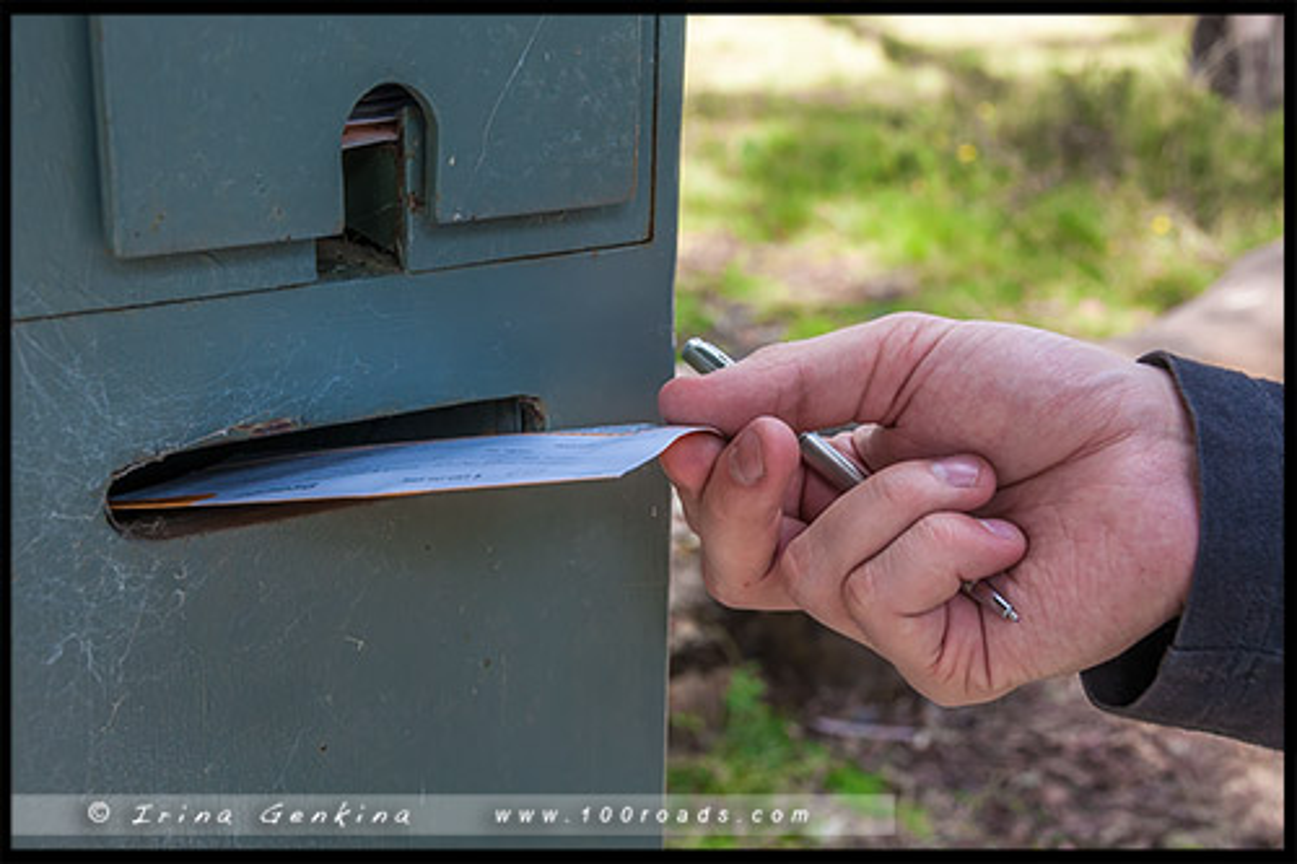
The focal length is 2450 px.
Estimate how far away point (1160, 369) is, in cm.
83.7
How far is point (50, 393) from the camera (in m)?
0.71
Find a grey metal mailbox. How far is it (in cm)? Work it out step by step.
Position in the image: (338, 343)
Edges: (307, 841), (361, 16)
Apparent span = sqrt((361 - 307)^2 + (841 - 16)^2) = 827 px
Actual span: about 25.4 cm
Distance from the camera = focal length * actual span / apparent span = 2450 * 25.4 / 827 = 75.2 cm
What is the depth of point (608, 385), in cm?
80.3
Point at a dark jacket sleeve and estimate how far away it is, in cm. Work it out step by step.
Position in the image: (1228, 574)
Edges: (1202, 725), (1243, 377)
Apparent span = sqrt((1243 - 1202)^2 + (725 - 377)^2) = 350 px
Actual span: about 11.4 cm
Distance from the camera = focal length * actual span / apparent span = 2450 * 11.4 / 350 = 79.8 cm
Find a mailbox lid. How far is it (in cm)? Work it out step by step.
Position in the image: (299, 89)
Edges: (102, 136), (652, 89)
Apparent span = sqrt((652 - 102)^2 + (136 - 89)^2) = 552 px
Actual span: about 16.1 cm
Distance from the camera = focal length * actual span / apparent span = 2450 * 16.1 / 552 = 71.5 cm
